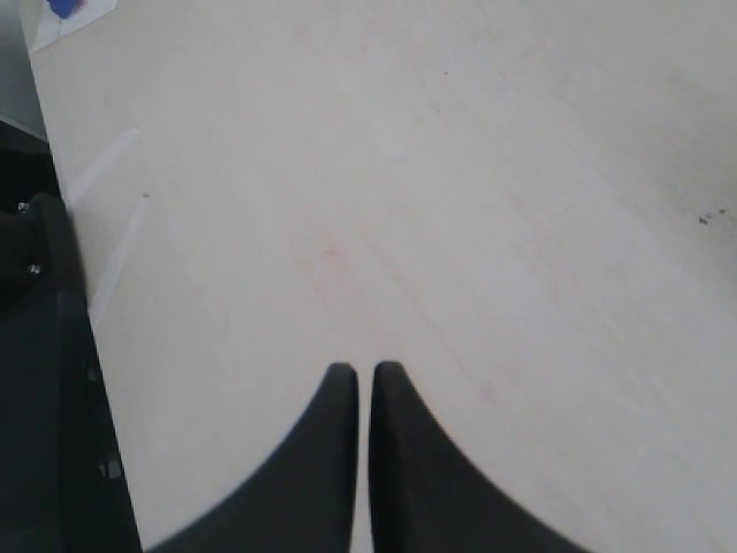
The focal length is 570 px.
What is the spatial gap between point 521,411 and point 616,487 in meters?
0.051

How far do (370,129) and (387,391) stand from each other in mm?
303

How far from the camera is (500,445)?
281 mm

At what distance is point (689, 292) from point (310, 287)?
213mm

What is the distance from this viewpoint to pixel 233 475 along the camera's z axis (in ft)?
1.158

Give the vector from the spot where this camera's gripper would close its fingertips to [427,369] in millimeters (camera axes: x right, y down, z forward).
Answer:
(34, 32, 191)

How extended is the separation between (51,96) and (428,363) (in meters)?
0.538

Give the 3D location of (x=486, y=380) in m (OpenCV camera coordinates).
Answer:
(0.062, 0.066, 0.294)

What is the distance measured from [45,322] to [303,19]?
0.320 metres

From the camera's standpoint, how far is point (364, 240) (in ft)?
1.177

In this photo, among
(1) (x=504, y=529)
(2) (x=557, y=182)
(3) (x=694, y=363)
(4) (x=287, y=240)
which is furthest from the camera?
(4) (x=287, y=240)

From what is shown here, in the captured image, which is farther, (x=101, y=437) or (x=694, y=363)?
(x=101, y=437)

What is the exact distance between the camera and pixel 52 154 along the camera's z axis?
1.906 ft

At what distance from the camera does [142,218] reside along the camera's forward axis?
0.477m

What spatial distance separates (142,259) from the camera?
1.511ft

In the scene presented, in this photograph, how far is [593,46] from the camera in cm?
32.3

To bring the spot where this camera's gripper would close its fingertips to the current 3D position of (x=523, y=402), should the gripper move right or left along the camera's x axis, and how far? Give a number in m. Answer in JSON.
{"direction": "right", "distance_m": 0.078}

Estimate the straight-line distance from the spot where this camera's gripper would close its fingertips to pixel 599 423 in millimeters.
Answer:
185

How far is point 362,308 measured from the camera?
0.344 metres

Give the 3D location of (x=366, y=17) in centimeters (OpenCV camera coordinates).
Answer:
(0.0, -17.2, 42.0)

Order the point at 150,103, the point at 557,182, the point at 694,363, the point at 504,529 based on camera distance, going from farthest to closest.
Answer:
the point at 150,103, the point at 557,182, the point at 694,363, the point at 504,529

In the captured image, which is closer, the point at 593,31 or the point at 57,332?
the point at 593,31

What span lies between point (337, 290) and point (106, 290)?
0.226 metres

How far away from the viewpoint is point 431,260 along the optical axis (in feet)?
1.087

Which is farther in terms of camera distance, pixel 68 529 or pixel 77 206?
pixel 77 206

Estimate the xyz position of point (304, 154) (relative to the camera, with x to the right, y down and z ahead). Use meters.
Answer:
(-0.045, -0.070, 0.408)

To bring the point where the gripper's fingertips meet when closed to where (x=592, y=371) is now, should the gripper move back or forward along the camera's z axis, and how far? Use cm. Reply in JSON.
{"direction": "forward", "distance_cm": 15.1}
